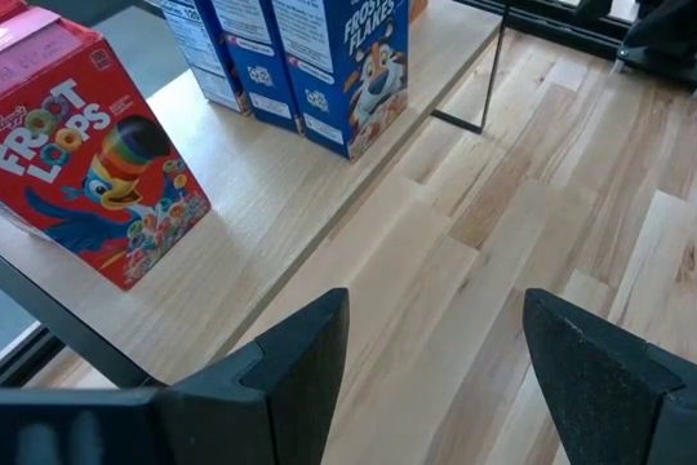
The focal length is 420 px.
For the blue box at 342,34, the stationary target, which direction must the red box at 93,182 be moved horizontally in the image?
right
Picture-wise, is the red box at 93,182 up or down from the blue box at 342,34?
down
